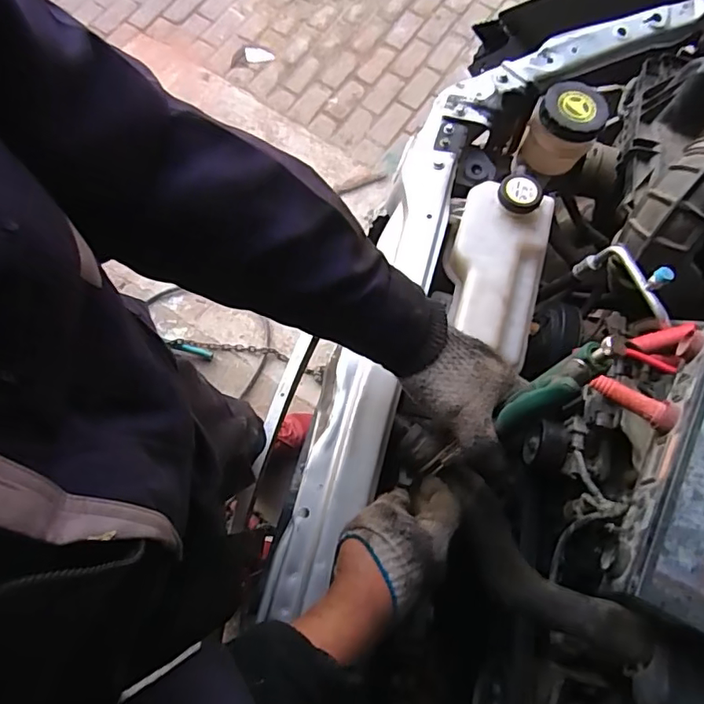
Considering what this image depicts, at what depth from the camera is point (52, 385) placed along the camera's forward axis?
233 mm

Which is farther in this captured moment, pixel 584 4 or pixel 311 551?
pixel 584 4

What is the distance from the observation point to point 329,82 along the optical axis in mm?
1986

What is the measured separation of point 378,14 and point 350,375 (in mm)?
2053

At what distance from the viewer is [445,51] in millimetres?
2057

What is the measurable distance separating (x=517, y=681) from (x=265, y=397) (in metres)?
1.03

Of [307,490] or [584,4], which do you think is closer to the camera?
[307,490]

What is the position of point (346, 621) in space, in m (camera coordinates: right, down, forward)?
(-0.004, 0.196, 0.384)

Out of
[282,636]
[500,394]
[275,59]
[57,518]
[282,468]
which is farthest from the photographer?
[275,59]

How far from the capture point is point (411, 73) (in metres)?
2.04

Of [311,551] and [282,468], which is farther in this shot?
[282,468]

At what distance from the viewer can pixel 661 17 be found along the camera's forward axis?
0.74m

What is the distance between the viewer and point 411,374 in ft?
1.42

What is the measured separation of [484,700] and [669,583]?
338mm

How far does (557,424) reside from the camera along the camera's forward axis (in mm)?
677

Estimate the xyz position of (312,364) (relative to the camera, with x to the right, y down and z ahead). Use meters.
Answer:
(-0.114, 0.035, 1.526)

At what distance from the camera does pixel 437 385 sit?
0.42 metres

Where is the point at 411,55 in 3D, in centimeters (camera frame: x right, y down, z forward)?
(23.0, -115.1, 205.4)

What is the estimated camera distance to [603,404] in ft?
1.87

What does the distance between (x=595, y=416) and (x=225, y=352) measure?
3.632 feet

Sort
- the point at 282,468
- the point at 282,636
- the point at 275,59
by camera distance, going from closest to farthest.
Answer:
1. the point at 282,636
2. the point at 282,468
3. the point at 275,59

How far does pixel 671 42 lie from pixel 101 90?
82.9 centimetres

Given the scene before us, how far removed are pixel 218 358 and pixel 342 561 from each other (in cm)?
113.1
